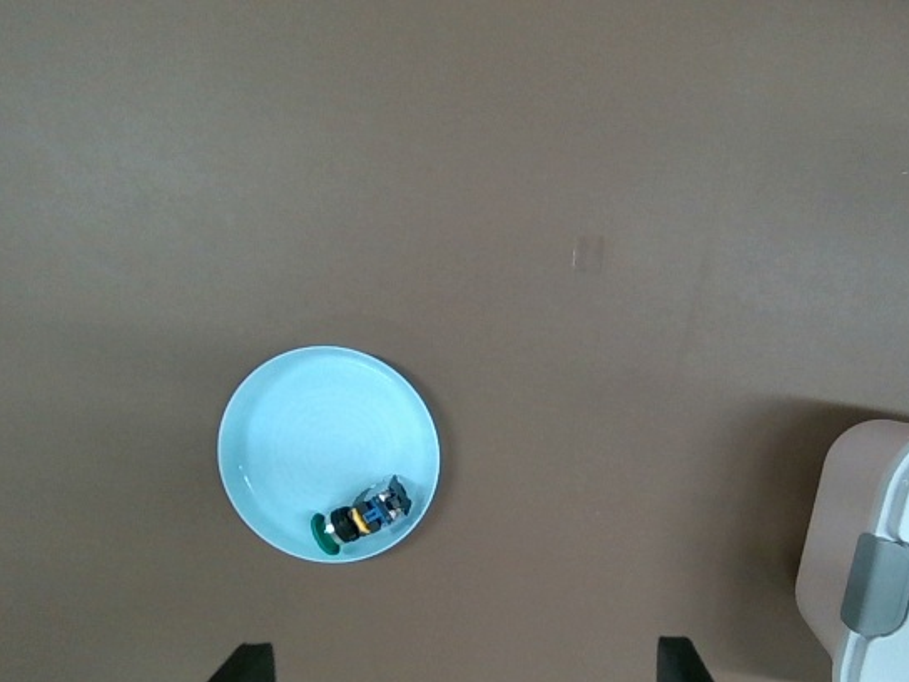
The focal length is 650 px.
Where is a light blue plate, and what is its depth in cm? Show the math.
Pixel: (323, 422)
Edge pixels: (218, 453), (438, 453)
Size in the image = 438 − 218 = 220 px
Physical size ≈ 18.6 cm
Depth = focal length × physical size / size in the image = 650 × 18.6 / 220 = 55.0 cm
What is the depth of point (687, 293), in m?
0.538
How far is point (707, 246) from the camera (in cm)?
53.3
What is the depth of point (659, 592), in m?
0.578
